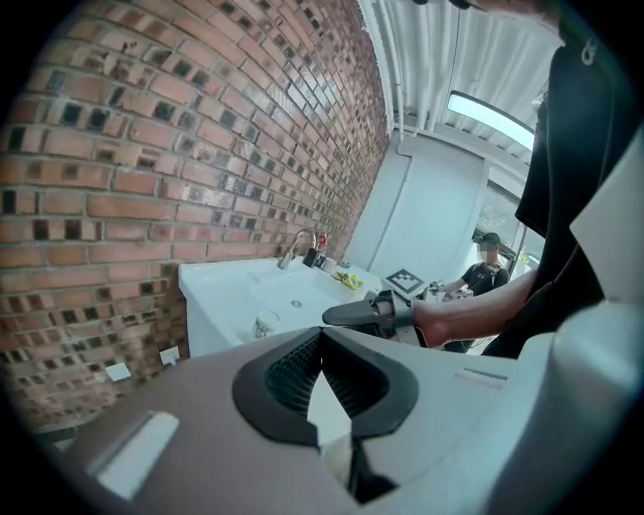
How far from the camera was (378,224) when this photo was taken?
1937mm

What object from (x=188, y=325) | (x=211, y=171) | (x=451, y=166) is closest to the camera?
(x=211, y=171)

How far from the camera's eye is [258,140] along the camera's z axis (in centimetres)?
43.4

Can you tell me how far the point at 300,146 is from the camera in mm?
606

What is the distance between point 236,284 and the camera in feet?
1.747

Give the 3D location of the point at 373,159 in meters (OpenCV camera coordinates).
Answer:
(0.574, -1.083, 1.514)

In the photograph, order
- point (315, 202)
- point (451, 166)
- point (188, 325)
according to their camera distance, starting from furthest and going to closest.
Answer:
point (451, 166), point (315, 202), point (188, 325)

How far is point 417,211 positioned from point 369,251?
812mm

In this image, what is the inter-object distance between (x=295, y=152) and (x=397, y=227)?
164.7 centimetres

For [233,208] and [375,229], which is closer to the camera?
[233,208]

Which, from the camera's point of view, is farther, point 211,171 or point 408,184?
point 408,184

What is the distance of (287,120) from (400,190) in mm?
1781

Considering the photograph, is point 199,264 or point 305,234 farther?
point 305,234

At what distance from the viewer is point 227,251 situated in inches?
21.56

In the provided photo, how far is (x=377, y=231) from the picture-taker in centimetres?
194.5

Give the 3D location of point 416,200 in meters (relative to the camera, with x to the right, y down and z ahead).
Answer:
(1.194, -0.697, 1.720)

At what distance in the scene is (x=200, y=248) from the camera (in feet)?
1.443

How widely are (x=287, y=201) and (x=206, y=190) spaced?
15.28 inches

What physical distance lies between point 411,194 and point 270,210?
1854 millimetres

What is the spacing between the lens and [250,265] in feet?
2.136

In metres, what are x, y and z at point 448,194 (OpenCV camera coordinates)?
(1.596, -0.770, 1.546)

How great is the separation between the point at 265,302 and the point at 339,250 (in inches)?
55.33

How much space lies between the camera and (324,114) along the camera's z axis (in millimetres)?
610
